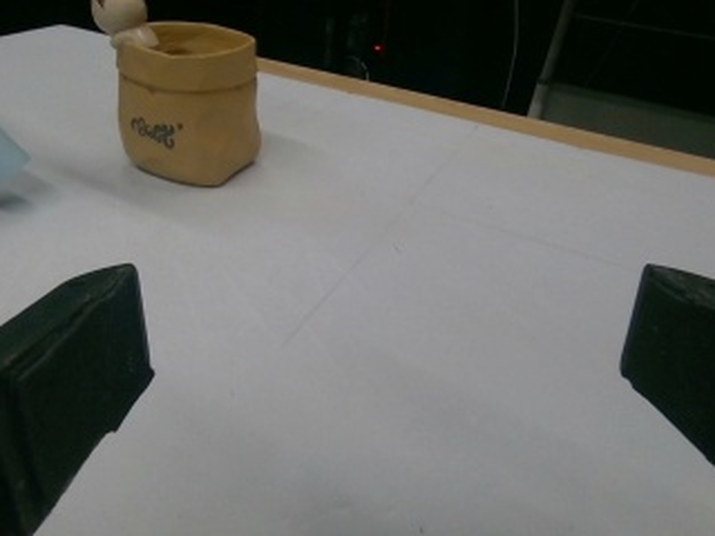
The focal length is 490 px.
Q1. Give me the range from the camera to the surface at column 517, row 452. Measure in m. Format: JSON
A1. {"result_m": 0.165}

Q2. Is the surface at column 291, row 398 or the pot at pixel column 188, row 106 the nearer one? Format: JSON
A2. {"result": "surface at column 291, row 398"}

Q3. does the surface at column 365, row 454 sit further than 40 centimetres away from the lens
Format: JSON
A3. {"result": false}

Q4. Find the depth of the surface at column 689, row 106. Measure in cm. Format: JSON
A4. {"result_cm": 139.7}

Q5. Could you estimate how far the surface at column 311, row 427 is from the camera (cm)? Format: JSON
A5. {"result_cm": 16.7}

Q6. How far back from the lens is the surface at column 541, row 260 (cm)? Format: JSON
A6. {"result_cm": 25.4}

